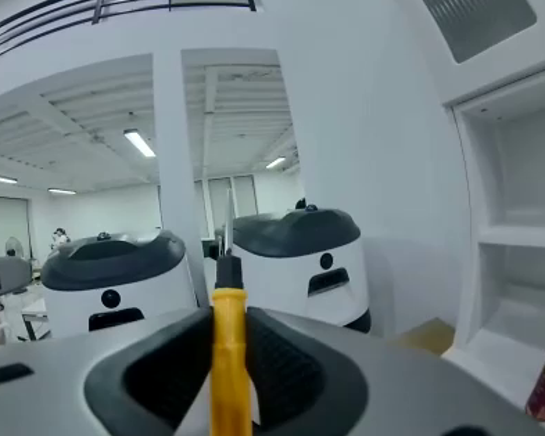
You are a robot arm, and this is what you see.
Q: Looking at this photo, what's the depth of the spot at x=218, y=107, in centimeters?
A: about 275.4cm
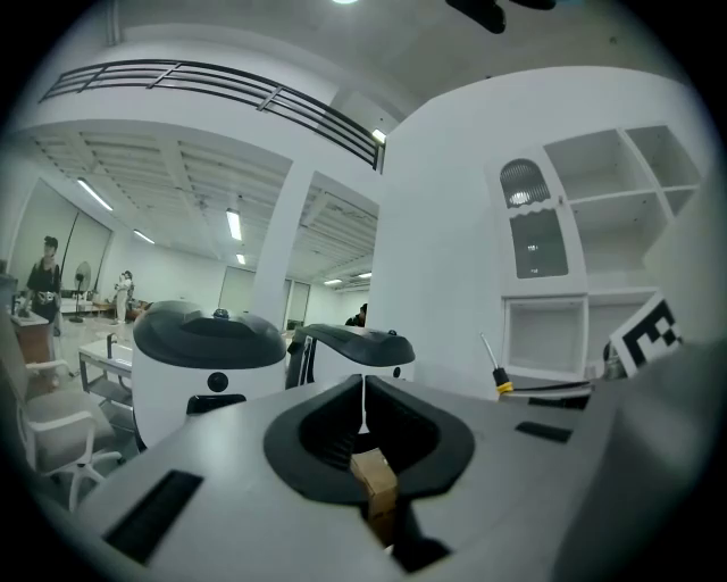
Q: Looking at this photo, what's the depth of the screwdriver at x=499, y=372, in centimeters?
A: about 15.9cm
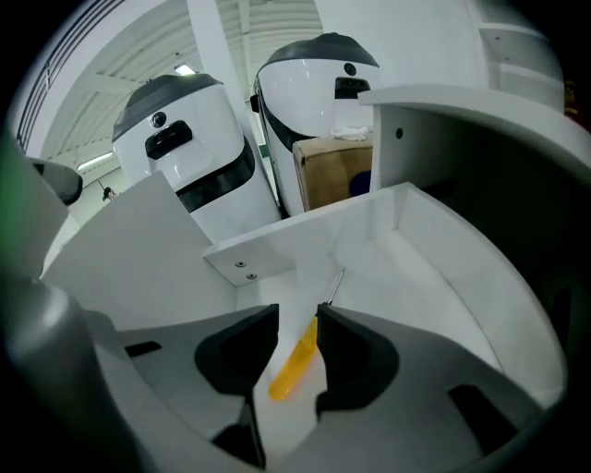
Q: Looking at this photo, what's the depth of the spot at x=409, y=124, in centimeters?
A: about 12.6cm
